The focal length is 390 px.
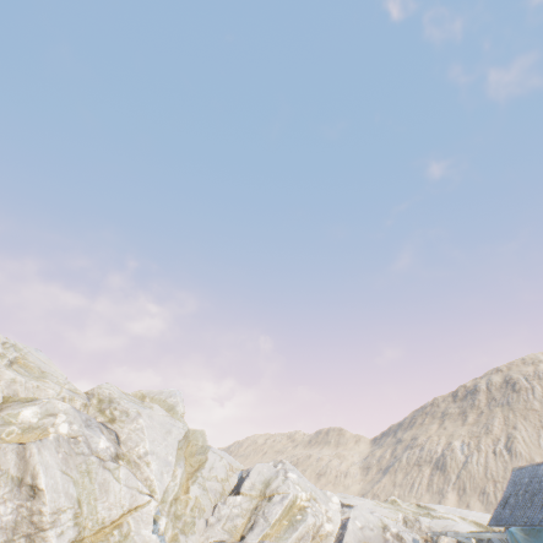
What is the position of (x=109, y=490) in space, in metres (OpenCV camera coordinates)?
(-8.37, 11.49, 19.66)

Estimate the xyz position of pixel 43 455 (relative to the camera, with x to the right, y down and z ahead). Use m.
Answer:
(-11.06, 9.05, 18.68)

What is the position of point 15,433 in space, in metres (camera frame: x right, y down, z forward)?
(-12.94, 8.31, 19.59)

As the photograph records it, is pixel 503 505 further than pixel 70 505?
Yes

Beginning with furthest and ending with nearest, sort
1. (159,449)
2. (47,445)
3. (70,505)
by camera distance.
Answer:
1. (159,449)
2. (47,445)
3. (70,505)

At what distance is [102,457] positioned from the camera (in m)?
21.0

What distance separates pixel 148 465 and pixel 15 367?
397 inches

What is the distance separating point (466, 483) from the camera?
226ft

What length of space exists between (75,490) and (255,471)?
11803mm

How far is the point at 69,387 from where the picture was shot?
26.2 meters

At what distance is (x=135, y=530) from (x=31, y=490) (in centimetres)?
533

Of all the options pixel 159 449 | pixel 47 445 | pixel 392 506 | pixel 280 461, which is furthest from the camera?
pixel 392 506

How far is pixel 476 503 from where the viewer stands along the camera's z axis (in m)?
63.2

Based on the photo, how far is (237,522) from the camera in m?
22.0

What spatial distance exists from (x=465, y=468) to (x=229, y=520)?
6877 cm

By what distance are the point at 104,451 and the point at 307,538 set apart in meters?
12.5

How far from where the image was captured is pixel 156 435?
973 inches

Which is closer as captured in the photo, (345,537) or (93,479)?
(93,479)

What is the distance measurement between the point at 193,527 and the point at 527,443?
3007 inches

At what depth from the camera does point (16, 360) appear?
2457 centimetres

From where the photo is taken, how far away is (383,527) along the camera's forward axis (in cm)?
2482

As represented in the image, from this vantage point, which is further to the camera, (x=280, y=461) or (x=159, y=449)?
(x=280, y=461)

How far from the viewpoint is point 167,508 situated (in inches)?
833
